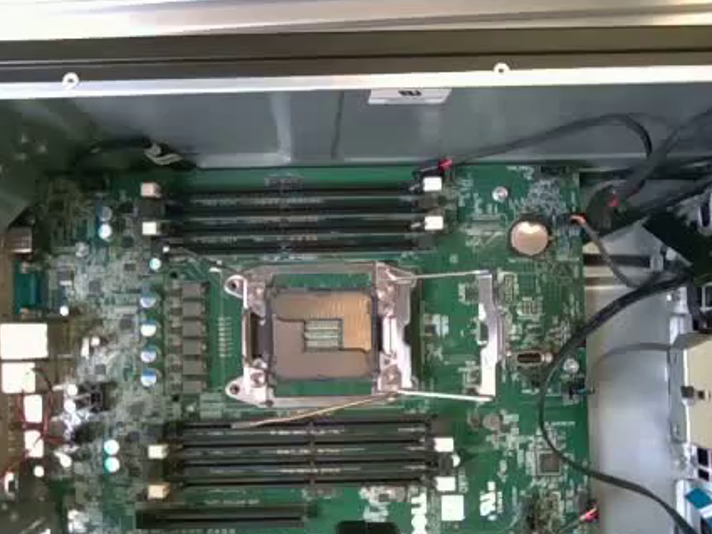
How far is the surface at (217, 254) from where the picture was taken? Answer in a sentence.

The camera is 0.355 metres from the surface at (217, 254).

Tell me if the surface at (573, 486) is beyond 0.25 metres from the camera. Yes or no?

yes

The surface at (519, 479) is how far from the camera? Tell me briefly.

Approximately 0.355 metres.

